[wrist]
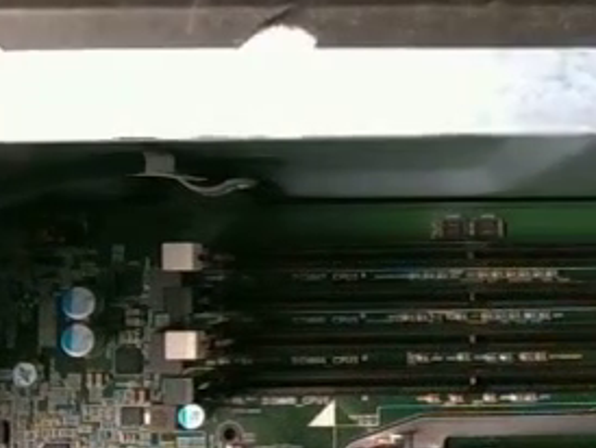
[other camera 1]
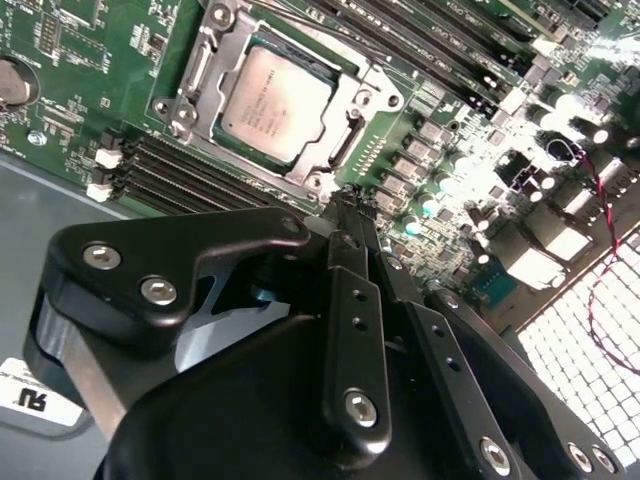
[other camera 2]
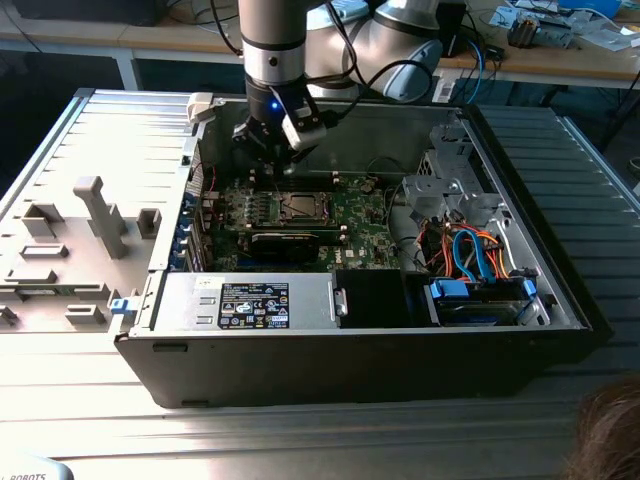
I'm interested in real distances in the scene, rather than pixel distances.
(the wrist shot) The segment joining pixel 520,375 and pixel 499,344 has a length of one centimetre.
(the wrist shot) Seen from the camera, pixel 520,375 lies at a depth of twenty-one centimetres.
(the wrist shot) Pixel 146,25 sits seven centimetres from the camera.
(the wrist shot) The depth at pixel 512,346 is twenty-one centimetres.
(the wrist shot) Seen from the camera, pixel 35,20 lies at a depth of seven centimetres.
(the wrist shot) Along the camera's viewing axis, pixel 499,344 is twenty-one centimetres out.
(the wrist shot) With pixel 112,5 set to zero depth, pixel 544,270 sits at fourteen centimetres.
